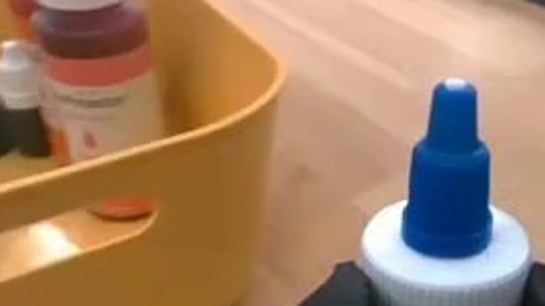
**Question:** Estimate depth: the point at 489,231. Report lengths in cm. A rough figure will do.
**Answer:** About 10 centimetres.

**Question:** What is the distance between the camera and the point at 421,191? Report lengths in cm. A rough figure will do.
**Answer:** About 10 centimetres.

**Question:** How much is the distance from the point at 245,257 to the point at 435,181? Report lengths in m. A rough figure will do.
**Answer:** About 0.11 metres.

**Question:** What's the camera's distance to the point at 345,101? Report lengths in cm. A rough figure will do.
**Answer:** About 33 centimetres.

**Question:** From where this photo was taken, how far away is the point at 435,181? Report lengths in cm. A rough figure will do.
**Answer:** About 9 centimetres.

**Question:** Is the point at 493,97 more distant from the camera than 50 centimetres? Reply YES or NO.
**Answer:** NO.

